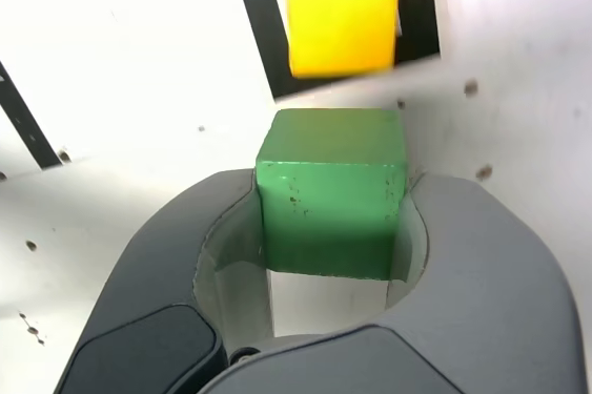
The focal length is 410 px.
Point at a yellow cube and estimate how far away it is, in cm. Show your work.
Location: (342, 3)
Edge pixels: (288, 20), (396, 15)
Size in pixels = √((396 - 288)² + (20 - 15)²) = 108 px
Actual size ≈ 4.0 cm
Distance from the camera = focal length · actual size / size in pixels = 410 · 4.0 / 108 = 15.2 cm
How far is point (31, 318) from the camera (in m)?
0.413
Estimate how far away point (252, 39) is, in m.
0.239
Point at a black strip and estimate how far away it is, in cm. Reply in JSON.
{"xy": [15, 108], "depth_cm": 28.9}
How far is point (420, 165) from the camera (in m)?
0.262
